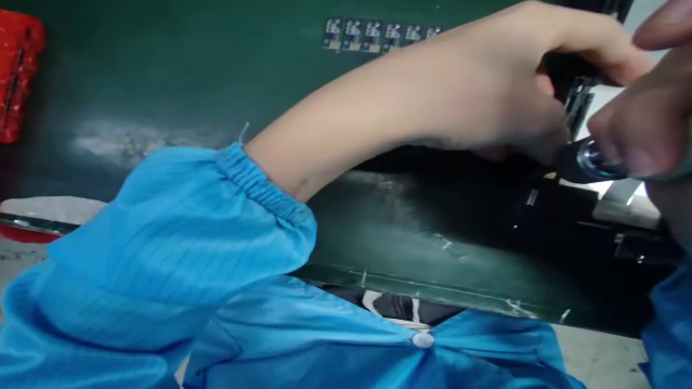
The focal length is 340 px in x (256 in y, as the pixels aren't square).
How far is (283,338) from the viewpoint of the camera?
0.34 m

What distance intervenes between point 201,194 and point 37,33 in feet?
0.67

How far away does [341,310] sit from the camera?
0.35 m

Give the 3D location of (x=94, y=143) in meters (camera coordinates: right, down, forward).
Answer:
(-0.166, -0.045, 0.208)

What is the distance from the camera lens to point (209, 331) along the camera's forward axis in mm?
359

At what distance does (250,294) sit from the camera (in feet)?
1.20

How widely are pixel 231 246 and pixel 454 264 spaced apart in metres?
0.15

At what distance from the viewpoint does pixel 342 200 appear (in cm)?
22.5

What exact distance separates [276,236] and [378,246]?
0.09m

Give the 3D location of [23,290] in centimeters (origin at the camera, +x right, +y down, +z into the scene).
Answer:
(-17.7, 6.8, 15.4)

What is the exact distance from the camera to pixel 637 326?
0.24 metres

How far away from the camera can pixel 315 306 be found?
14.04 inches

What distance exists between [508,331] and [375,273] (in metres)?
0.26

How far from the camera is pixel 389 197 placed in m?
0.23

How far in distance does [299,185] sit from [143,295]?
0.320ft

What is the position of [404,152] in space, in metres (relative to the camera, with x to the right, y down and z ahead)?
(0.036, -0.034, 0.236)

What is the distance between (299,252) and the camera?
157 mm
